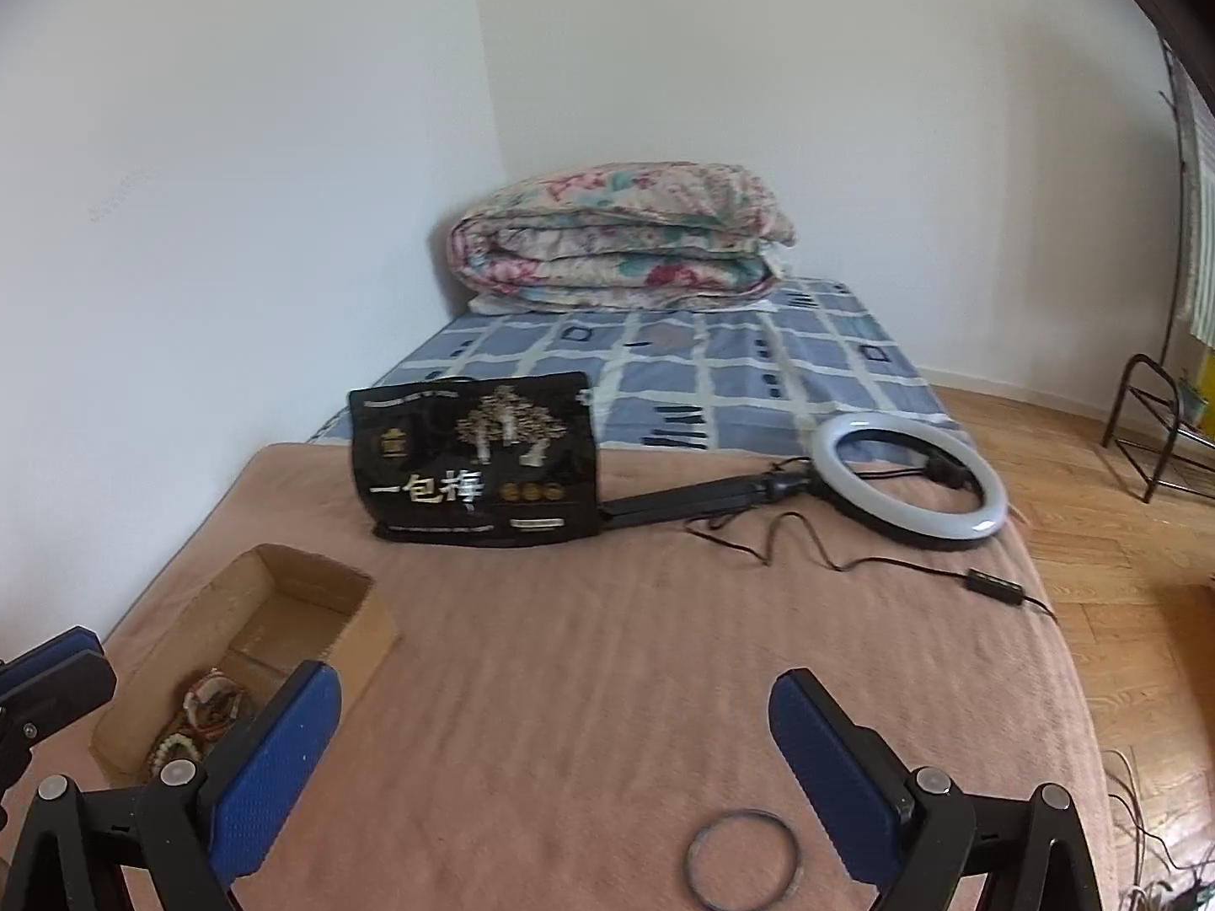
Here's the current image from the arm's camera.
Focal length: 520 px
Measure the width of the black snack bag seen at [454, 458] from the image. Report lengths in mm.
around 158 mm

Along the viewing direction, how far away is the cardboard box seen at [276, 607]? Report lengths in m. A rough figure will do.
around 0.44 m

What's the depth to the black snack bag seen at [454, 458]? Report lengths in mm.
around 473 mm

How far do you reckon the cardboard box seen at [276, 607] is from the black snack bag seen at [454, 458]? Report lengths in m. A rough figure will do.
around 0.22 m

